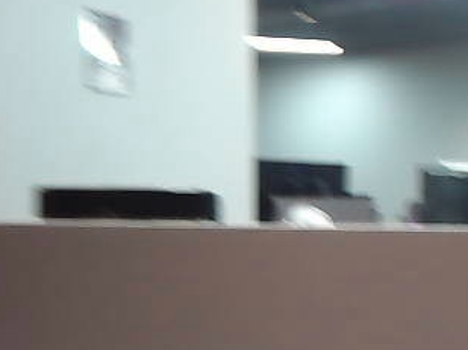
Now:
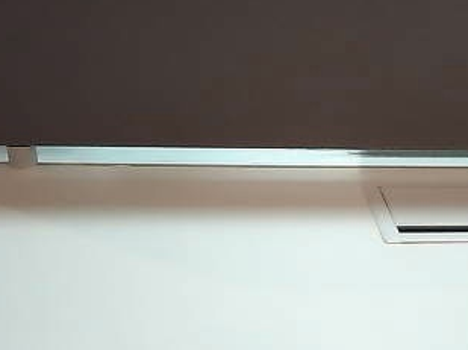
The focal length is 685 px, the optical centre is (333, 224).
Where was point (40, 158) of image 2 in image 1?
out of view
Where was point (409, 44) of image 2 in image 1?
out of view
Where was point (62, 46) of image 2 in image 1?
out of view
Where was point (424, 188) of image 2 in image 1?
out of view
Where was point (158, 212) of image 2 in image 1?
out of view
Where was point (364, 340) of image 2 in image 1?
out of view
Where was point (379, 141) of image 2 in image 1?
out of view
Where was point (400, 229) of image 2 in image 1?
out of view
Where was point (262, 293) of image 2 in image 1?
out of view
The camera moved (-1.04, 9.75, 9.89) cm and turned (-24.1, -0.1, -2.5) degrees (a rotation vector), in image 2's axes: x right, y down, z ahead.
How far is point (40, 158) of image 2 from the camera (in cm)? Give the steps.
Match in image 1: out of view, so can't triangulate
Estimated depth ≈ 63.5 cm
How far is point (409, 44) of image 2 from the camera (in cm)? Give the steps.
Match in image 1: out of view, so can't triangulate
Estimated depth ≈ 60.5 cm
